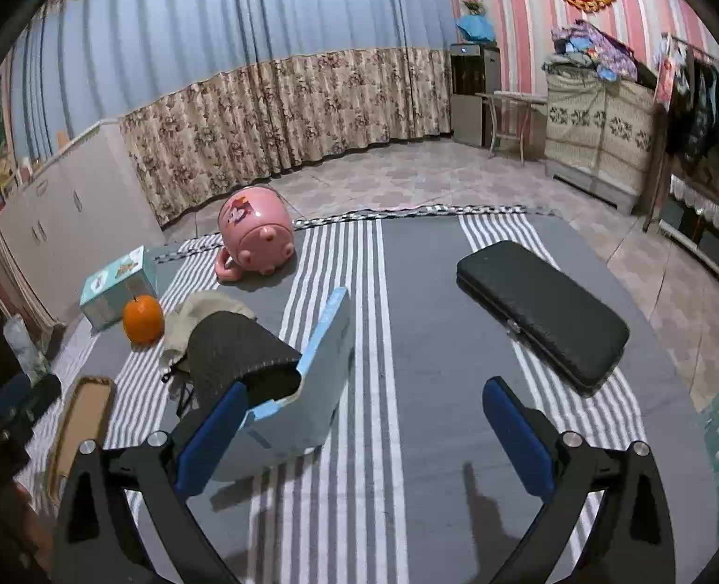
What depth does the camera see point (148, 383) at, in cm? 19.7 cm
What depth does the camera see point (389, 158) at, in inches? 84.5 in
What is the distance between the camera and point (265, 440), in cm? 12.6 cm
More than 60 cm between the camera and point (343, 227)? No
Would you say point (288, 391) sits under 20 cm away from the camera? Yes
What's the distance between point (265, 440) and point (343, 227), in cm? 25.5 cm
